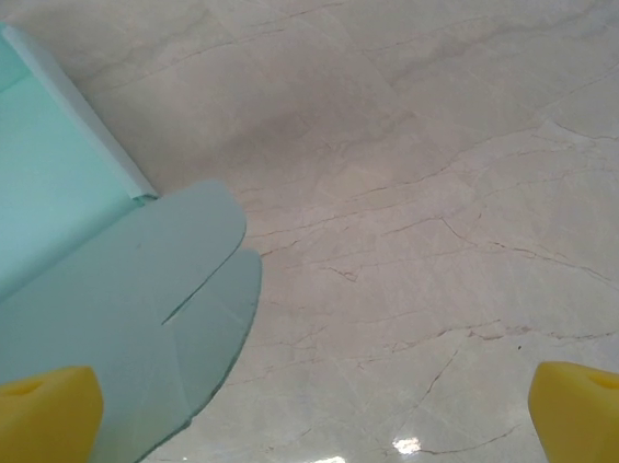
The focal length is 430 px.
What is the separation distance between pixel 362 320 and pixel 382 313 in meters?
0.013

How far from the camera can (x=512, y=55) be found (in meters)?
0.269

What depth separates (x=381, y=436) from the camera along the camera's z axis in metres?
0.246

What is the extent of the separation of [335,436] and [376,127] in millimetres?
181

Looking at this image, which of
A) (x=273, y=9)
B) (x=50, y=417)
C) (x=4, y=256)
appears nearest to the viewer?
(x=50, y=417)

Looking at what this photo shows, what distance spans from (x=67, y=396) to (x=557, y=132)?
0.949 ft

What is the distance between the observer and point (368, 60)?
26.1 centimetres

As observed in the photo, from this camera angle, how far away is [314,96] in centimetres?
25.7

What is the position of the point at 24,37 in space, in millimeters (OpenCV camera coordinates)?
(-160, -109, 237)

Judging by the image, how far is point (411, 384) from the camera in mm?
249

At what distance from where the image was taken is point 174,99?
250 millimetres

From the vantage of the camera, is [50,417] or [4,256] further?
[4,256]

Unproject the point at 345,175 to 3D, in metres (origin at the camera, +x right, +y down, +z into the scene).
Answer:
(0.021, -0.033, 0.255)

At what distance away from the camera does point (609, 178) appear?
0.879ft

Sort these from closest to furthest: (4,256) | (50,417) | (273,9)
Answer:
(50,417)
(4,256)
(273,9)

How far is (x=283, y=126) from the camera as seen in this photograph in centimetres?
25.4

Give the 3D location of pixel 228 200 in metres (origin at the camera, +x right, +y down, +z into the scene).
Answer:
(-0.047, -0.018, 0.248)

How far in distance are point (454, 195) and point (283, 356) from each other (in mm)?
138

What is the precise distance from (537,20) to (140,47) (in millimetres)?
248

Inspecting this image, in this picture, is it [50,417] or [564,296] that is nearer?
[50,417]

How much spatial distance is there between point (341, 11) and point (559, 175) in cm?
16.9

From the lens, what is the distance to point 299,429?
0.242m
